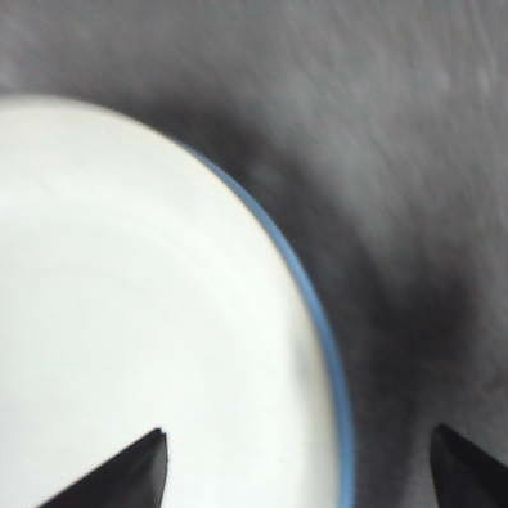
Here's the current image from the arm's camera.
How far is the white plate at (68,322) in front of your fingers, counting only the direction they point? (in mm) Format: JSON
Answer: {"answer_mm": 78}
Could you tell me how far to the left or right the white plate at (68,322) is from the fingers? (in mm) Format: JSON Positive means right.
Answer: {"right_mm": -78}
